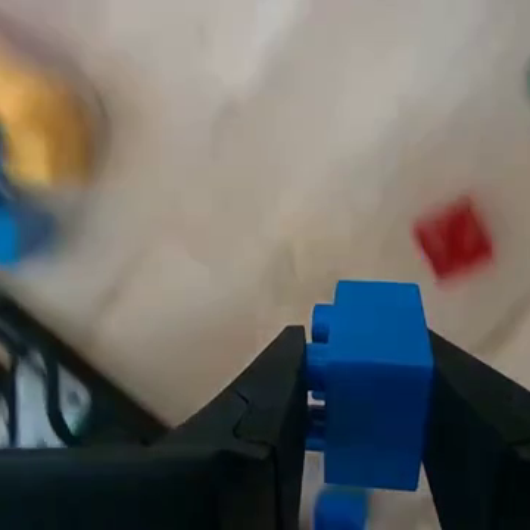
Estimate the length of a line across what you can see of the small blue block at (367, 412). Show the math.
Physical span ≈ 4.4 cm
Opposite edges: (365, 486), (372, 281)
Apparent span = √((372 - 365)² + (486 - 281)²) = 205 px
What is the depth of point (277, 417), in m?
0.066
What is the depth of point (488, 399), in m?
0.069
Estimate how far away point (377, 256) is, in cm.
27.0
